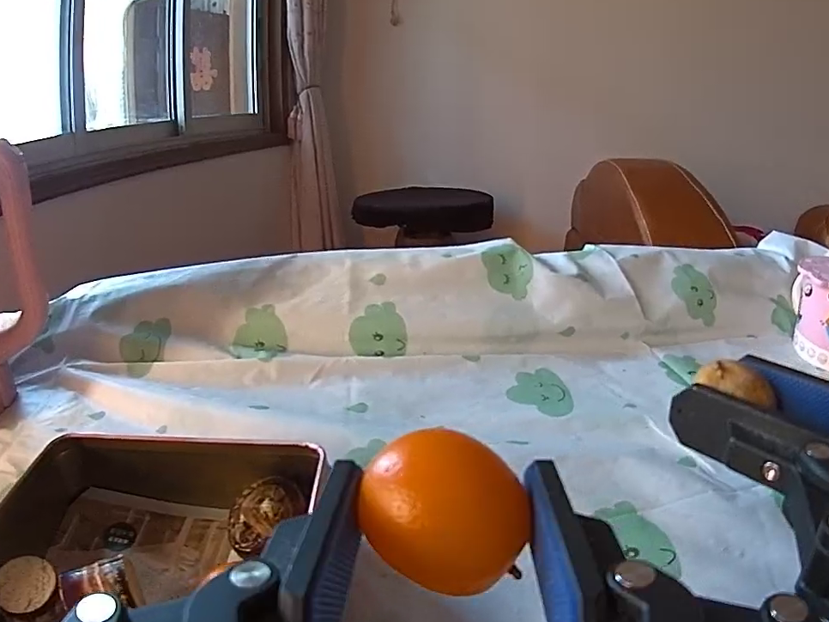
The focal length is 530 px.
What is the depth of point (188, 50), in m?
1.476
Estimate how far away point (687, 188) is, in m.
1.319
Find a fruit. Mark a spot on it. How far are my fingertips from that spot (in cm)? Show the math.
Where the fingertips would meet: at (441, 479), depth ≈ 13.1 cm
Fruit: at (440, 504), depth ≈ 9.9 cm
Forward = object depth - fingertip depth = 9.9 - 13.1 = -3.2 cm
Right of the fingertips ≈ 0.0 cm
Down from the fingertips ≈ -0.3 cm
Distance = √(forward² + right² + down²) = √((-3.2)² + 0.0² + (-0.3)²) = 3.2 cm
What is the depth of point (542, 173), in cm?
237.5
